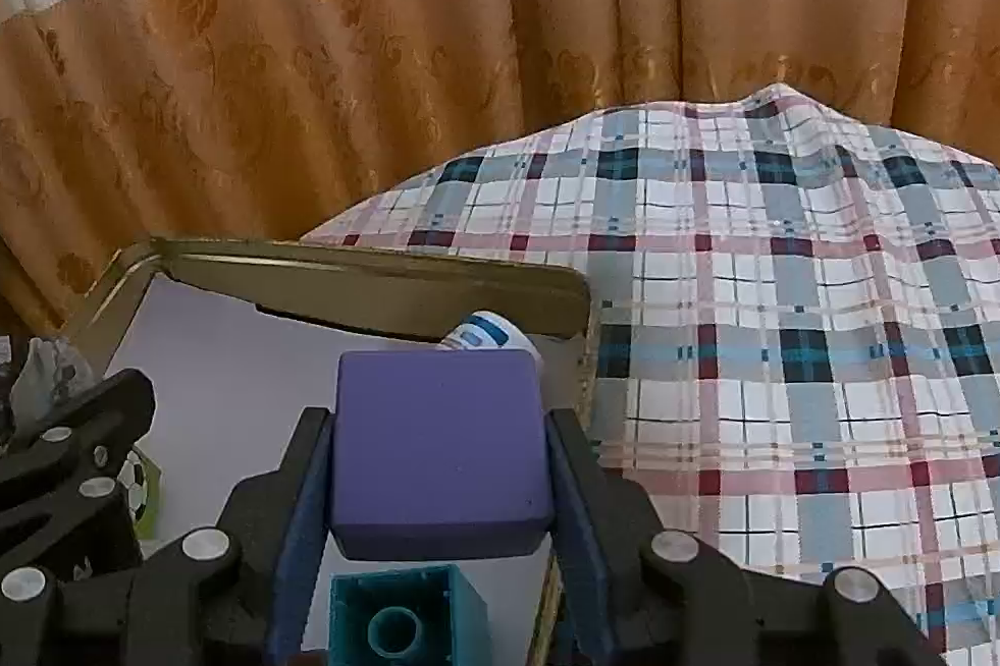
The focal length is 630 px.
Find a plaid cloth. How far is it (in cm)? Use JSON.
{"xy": [872, 350], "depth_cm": 20.1}
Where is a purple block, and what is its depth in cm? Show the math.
Position in the image: (440, 469)
Endpoints: (333, 454), (546, 454)
Span in pixels = 546 - 333 = 213 px
Actual span ~ 3.8 cm
Depth = focal length * actual span / span in pixels = 630 * 3.8 / 213 = 11.2 cm
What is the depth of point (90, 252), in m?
0.854
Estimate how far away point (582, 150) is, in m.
0.312
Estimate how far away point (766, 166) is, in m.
0.278
